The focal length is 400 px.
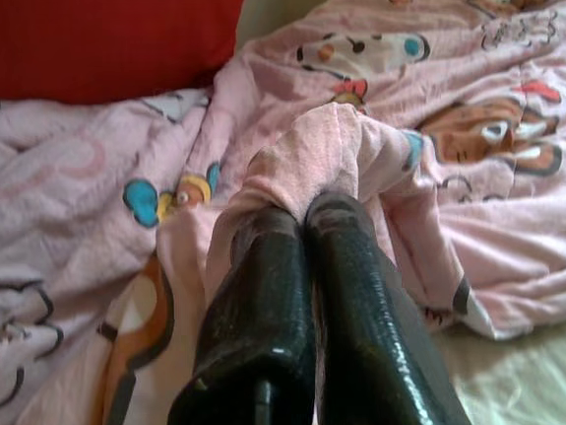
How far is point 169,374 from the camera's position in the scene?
0.756 ft

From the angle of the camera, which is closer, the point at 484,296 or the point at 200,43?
the point at 484,296

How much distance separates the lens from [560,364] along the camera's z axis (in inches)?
12.72

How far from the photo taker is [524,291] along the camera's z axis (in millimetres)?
330

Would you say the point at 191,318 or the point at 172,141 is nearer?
the point at 191,318

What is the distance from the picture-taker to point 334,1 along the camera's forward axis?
33.72 inches

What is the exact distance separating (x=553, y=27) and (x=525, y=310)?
0.617 meters

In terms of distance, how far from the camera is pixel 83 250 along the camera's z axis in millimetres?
323

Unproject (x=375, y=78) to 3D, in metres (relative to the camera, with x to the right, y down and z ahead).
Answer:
(0.135, -0.197, 0.568)

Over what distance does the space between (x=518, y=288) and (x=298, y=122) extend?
12.17 inches

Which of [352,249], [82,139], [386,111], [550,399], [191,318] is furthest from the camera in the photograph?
[386,111]

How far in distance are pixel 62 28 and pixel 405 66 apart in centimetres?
45.6

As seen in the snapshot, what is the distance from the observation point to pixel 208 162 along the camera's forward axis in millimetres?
431

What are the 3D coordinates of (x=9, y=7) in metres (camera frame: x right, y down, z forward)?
(-0.235, -0.176, 0.335)

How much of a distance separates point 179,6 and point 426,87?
0.356 meters

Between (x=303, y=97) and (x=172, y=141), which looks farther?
(x=303, y=97)

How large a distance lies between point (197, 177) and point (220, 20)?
1.044 feet

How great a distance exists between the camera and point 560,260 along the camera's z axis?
13.40 inches

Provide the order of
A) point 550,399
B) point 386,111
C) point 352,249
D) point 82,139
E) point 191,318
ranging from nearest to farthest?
point 352,249
point 191,318
point 550,399
point 82,139
point 386,111

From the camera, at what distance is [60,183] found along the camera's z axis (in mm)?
352

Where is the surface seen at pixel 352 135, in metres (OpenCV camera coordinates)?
(0.020, -0.022, 0.112)

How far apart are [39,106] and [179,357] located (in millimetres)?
341

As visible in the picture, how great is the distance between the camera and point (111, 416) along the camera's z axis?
0.225m
